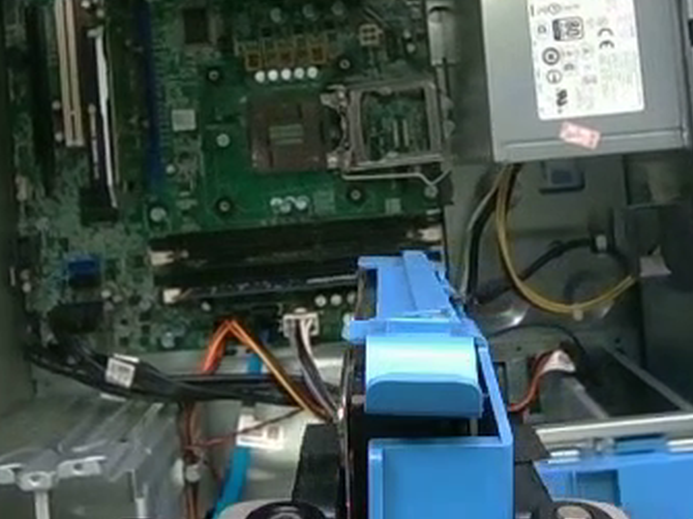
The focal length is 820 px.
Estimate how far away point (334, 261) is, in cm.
45.9
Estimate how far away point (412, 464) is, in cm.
12.1
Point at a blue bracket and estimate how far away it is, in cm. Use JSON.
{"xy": [437, 489], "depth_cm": 12.1}
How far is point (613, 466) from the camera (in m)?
0.313
